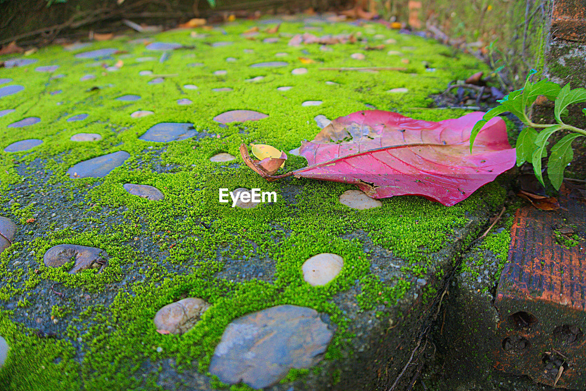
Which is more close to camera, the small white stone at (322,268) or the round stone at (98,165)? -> The small white stone.
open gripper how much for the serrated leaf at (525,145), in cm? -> Around 1.2 cm.
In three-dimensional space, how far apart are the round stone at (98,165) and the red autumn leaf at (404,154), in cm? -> Around 23.9 cm.
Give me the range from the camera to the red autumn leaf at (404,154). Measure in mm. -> Around 344 mm.
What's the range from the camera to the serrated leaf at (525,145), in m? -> Around 0.298 m.
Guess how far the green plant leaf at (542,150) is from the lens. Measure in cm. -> Around 28.1 cm.
